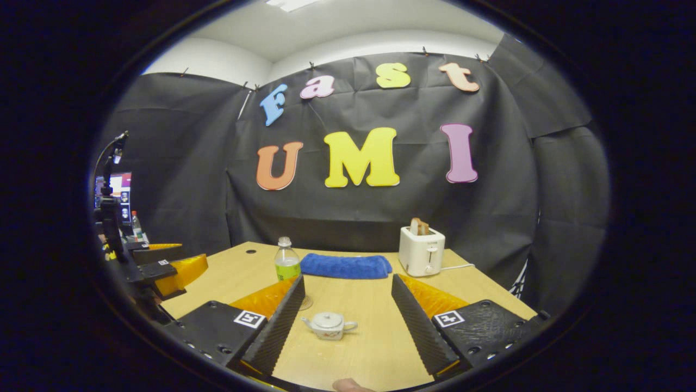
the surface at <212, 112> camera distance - 74.8 cm
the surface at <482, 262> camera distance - 67.6 cm
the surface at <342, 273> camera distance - 63.0 cm
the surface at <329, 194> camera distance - 88.4 cm
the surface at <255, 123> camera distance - 100.6 cm
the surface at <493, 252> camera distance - 64.4 cm
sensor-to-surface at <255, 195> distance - 100.1 cm
